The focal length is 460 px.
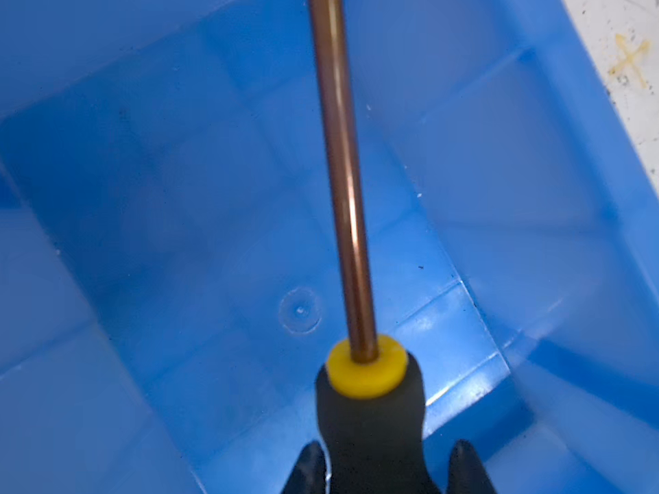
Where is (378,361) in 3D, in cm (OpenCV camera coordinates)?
(1.0, 2.1, 9.1)

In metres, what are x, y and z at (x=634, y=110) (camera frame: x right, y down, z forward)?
(0.141, -0.059, 0.191)

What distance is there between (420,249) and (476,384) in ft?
0.194

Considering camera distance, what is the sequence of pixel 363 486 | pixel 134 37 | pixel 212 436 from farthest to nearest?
pixel 212 436 → pixel 134 37 → pixel 363 486

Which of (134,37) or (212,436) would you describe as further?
(212,436)

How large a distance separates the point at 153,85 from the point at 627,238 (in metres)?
0.167

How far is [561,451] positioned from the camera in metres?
0.173

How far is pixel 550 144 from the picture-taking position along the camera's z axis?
9.6cm

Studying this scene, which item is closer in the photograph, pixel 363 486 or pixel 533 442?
pixel 363 486

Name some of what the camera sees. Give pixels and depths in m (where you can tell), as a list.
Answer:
- blue bin (531, 155)
- screwdriver (353, 241): 0.088 m

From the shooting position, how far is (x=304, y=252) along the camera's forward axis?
189 millimetres

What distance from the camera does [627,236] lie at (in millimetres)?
90

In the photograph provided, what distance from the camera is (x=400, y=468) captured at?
0.082 m

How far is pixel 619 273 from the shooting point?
0.098m

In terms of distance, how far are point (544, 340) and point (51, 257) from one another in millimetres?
174

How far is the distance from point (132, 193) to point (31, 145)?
3.6cm

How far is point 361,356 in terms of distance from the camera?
0.092m

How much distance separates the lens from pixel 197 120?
0.184 meters
